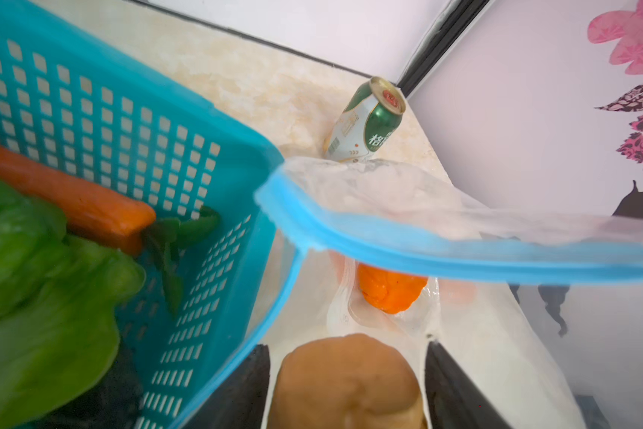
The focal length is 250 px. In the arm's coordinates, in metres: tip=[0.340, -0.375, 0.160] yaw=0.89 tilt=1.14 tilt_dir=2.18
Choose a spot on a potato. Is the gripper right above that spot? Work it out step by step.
Potato: at (350, 390)
Going straight down, the gripper lands at: (342, 361)
Gap right in the image ≈ -0.003 m
Gap up in the image ≈ -0.009 m
Image right, in the arm's axes = (cos(yaw), sin(yaw)) = (cos(0.89), sin(0.89)) = (0.629, 0.777)
Image up, in the arm's axes = (-sin(yaw), cos(yaw)) = (-0.777, 0.629)
Move = gap right * image right + gap up * image up = -0.003 * (0.629, 0.777) + (-0.009) * (-0.777, 0.629) = (0.005, -0.008) m
Target = tip + move = (0.340, -0.375) + (0.005, -0.008) = (0.345, -0.383) m
Distance to move = sqrt(0.005^2 + (-0.008)^2) = 0.009 m
Lined up (within 0.02 m)? 0.009 < 0.02, so yes
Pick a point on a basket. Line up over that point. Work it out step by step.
Basket: at (136, 129)
Going straight down, the gripper lands at: (342, 361)
Gap right in the image ≈ -0.114 m
Gap up in the image ≈ 0.126 m
Image right, in the arm's axes = (cos(yaw), sin(yaw)) = (cos(0.89), sin(0.89)) = (0.629, 0.777)
Image up, in the arm's axes = (-sin(yaw), cos(yaw)) = (-0.777, 0.629)
Move = gap right * image right + gap up * image up = -0.114 * (0.629, 0.777) + 0.126 * (-0.777, 0.629) = (-0.170, -0.009) m
Target = tip + move = (0.340, -0.375) + (-0.170, -0.009) = (0.170, -0.384) m
Distance to move = sqrt((-0.170)^2 + (-0.009)^2) = 0.170 m
Lined up to begin with (within 0.02 m)? 0.170 >= 0.02, so no
